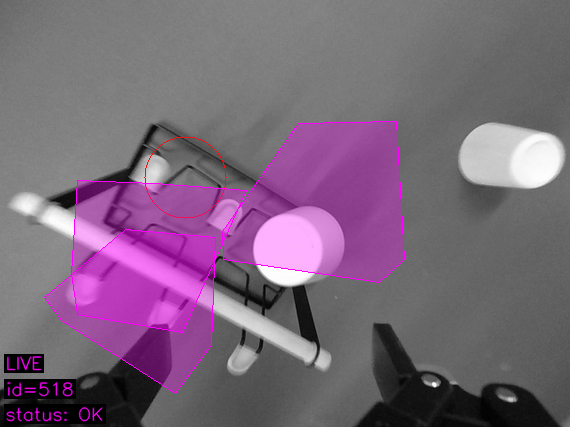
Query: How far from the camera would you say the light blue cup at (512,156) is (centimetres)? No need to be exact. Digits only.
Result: 35
